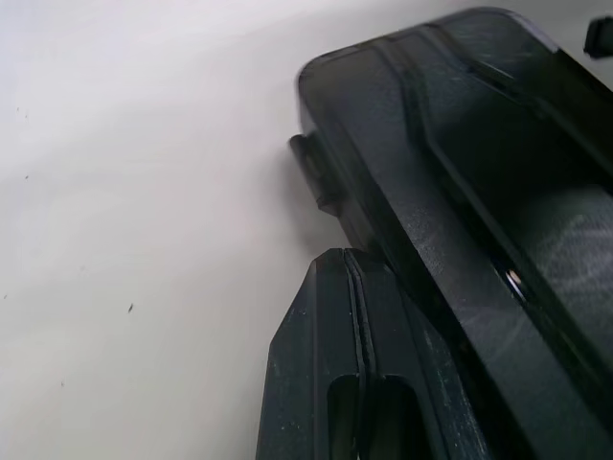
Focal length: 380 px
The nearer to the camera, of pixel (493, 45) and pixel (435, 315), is pixel (435, 315).
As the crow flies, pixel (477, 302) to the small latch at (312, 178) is 56mm.
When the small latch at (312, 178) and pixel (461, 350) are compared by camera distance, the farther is the small latch at (312, 178).
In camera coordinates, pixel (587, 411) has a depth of 63mm.
